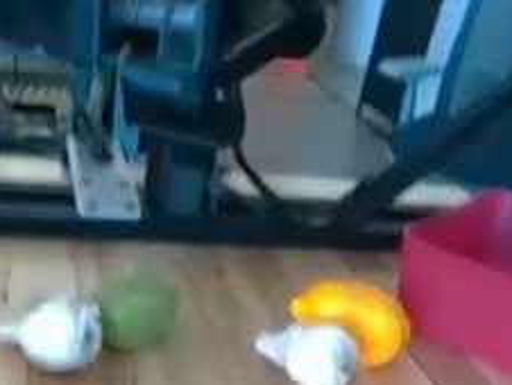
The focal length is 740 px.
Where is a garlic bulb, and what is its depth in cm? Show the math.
Position in the image: (57, 331)
Endpoints: (45, 302), (45, 368)
Size in the image = 368 - 302 = 66 px
Actual size ≈ 3.7 cm
Distance = focal length · actual size / size in the image = 740 · 3.7 / 66 = 41.5 cm
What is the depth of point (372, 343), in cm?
46.1
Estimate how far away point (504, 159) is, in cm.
75.0
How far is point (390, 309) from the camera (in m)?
0.47
